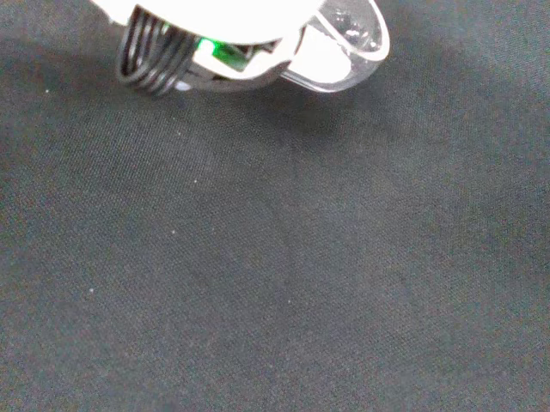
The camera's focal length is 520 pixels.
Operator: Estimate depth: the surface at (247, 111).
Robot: 0.154 m
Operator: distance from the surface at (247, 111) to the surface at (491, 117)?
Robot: 0.077 m
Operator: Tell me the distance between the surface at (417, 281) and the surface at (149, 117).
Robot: 0.086 m
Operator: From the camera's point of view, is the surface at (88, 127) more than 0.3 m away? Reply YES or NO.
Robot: NO
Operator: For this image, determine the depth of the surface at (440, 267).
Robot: 0.142 m
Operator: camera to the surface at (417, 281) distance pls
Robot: 0.140 m
